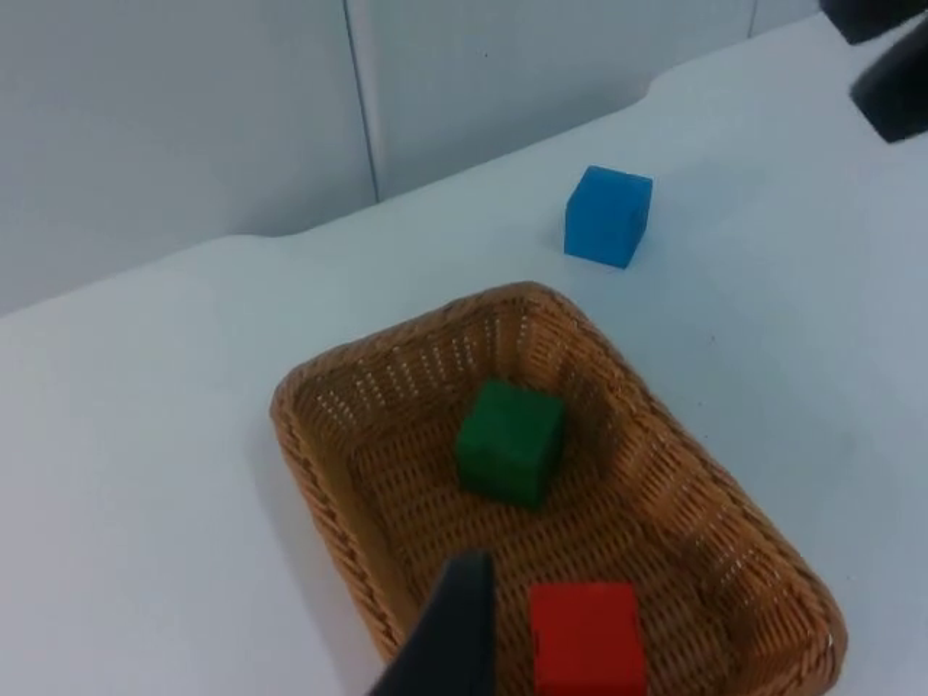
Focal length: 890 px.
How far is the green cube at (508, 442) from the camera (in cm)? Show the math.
True size ≈ 6.7 cm
Endpoints: (493, 498), (525, 387)
Size in pixels = √((525 - 493)² + (498 - 387)²) = 116 px
Distance = focal length · true size / size in pixels = 890 · 6.7 / 116 = 51.4 cm
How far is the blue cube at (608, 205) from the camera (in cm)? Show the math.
True size ≈ 6.8 cm
Endpoints: (596, 262), (616, 170)
Size in pixels = √((616 - 596)² + (262 - 170)²) = 94 px
Distance = focal length · true size / size in pixels = 890 · 6.8 / 94 = 64.4 cm
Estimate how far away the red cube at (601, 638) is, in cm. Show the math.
True size ≈ 4.9 cm
Endpoints: (532, 638), (641, 638)
Size in pixels = 641 - 532 = 109 px
Distance = focal length · true size / size in pixels = 890 · 4.9 / 109 = 40.0 cm
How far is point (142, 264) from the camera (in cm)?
68.1
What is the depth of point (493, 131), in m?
0.778
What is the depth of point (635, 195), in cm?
63.6
